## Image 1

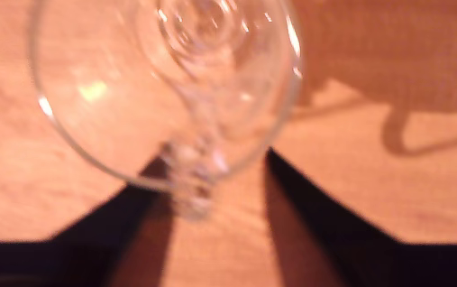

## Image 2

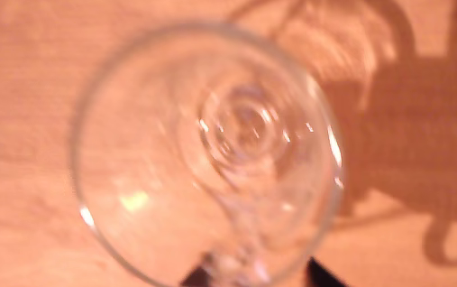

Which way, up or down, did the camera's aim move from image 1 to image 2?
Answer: up
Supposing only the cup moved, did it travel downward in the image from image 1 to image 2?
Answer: yes
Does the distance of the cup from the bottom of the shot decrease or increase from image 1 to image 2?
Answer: decrease
